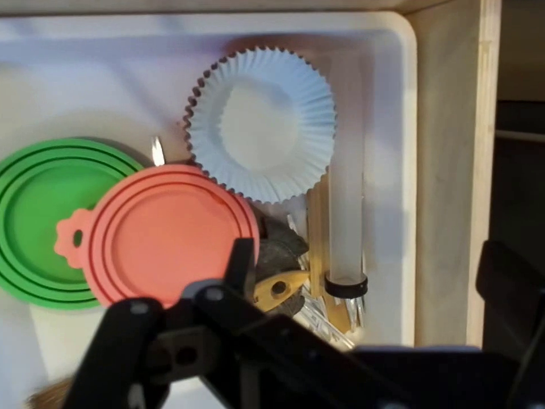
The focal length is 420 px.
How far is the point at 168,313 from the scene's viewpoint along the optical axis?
0.11 meters

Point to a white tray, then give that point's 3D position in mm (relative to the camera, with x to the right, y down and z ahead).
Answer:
(408, 170), at (76, -19, 231)

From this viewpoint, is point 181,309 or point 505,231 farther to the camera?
point 505,231

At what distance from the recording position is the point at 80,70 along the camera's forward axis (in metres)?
0.21

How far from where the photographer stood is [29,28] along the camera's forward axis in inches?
6.67

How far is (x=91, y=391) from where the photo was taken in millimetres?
82

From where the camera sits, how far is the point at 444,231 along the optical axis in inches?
8.79

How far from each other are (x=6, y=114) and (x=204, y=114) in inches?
3.82

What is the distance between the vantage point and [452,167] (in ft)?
0.69

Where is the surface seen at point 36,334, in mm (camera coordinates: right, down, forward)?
(-133, 74, 240)

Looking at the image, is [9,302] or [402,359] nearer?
[402,359]

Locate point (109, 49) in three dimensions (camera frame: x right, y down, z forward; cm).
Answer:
(-7.6, -7.3, 19.8)

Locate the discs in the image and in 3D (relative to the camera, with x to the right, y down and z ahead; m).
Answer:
(116, 233), at (-0.083, 0.015, 0.226)

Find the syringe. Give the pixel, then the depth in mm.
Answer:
(347,227), 266 mm

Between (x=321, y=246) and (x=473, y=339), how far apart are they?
0.10 m

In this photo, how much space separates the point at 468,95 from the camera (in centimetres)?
19.4

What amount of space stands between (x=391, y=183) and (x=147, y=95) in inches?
5.72

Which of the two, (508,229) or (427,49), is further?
(508,229)

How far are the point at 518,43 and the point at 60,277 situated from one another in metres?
0.56

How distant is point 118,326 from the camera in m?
0.10

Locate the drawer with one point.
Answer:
(445,170)
